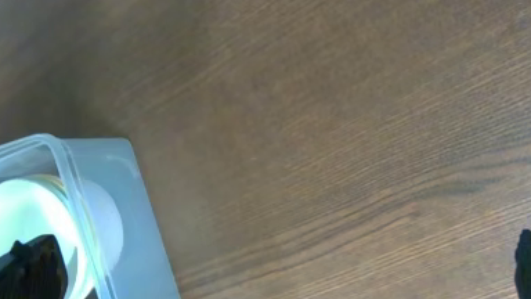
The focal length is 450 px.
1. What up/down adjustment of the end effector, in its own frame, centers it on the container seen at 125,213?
down: 17.2 centimetres
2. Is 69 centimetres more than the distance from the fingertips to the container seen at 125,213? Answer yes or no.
yes
